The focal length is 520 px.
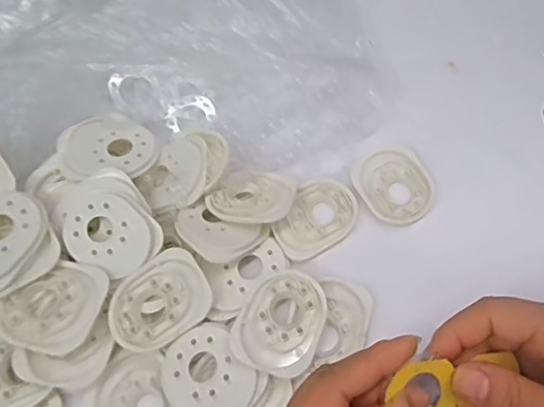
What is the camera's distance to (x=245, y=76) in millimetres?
401

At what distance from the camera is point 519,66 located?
0.378 metres

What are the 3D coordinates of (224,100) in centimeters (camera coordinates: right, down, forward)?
(-3.4, -7.9, 39.9)

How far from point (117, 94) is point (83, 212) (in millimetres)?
90

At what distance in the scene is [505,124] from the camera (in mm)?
363

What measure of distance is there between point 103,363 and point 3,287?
7.1cm

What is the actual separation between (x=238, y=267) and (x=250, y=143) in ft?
0.293

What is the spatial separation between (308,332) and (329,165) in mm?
114

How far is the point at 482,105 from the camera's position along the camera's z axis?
372 millimetres

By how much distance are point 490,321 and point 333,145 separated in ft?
0.560

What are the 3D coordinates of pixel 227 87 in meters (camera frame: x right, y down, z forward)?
(-0.032, -0.089, 0.400)

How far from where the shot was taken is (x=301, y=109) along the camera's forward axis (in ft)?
1.284

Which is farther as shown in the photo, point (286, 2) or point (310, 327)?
point (286, 2)

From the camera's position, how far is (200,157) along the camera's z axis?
362 mm

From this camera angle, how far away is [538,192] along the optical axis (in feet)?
1.121

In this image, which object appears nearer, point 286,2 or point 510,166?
point 510,166

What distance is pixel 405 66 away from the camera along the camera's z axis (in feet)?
1.318

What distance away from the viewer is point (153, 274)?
352mm

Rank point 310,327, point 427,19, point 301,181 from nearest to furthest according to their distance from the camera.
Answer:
point 310,327 < point 301,181 < point 427,19

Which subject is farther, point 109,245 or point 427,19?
point 427,19

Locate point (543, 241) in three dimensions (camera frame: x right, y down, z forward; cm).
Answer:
(18.3, 2.7, 33.5)

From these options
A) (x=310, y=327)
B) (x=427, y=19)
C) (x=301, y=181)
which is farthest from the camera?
(x=427, y=19)

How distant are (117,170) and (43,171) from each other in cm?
5.2
